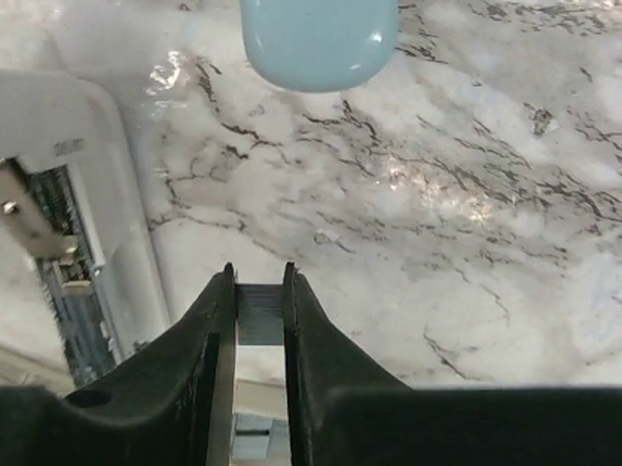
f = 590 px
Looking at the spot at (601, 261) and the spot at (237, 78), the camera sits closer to the spot at (237, 78).
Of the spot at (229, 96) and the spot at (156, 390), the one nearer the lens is the spot at (156, 390).
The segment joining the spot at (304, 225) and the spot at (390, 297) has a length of 3.8 cm.
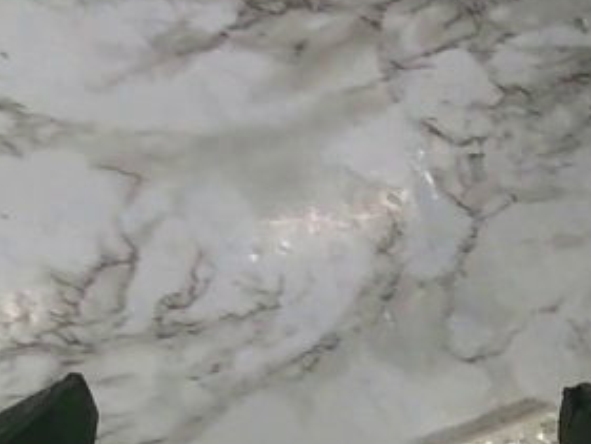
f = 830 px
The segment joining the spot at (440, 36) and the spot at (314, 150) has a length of 7.7 cm.
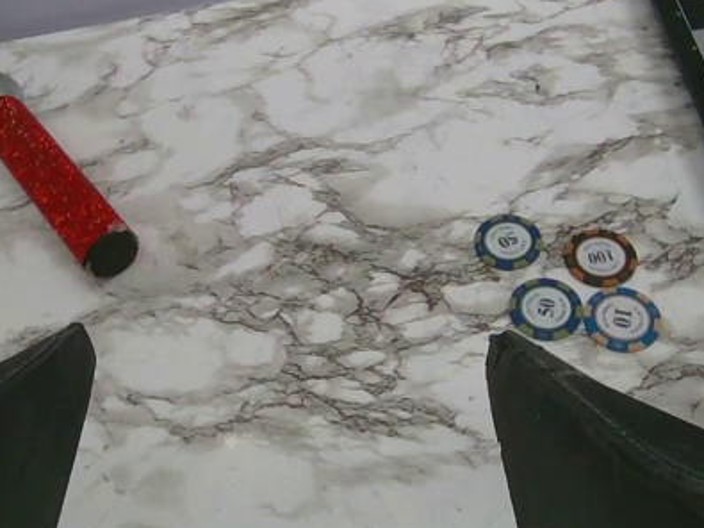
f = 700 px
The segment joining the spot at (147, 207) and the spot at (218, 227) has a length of 6.0 cm.
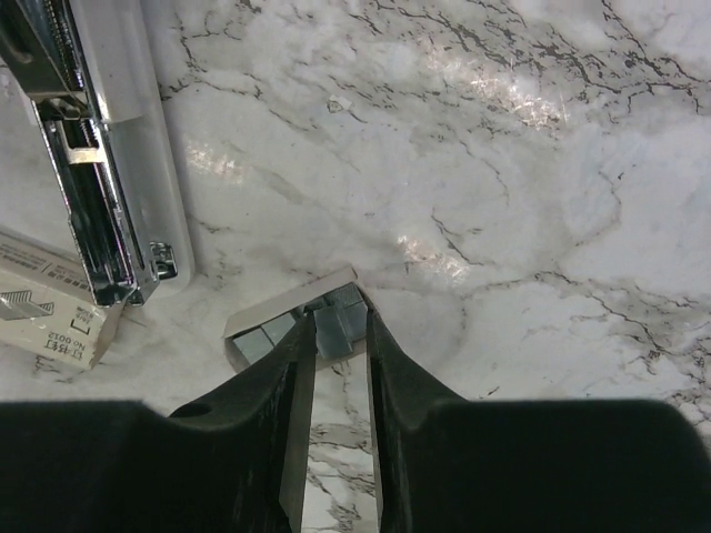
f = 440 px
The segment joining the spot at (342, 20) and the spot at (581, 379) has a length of 17.4 cm.
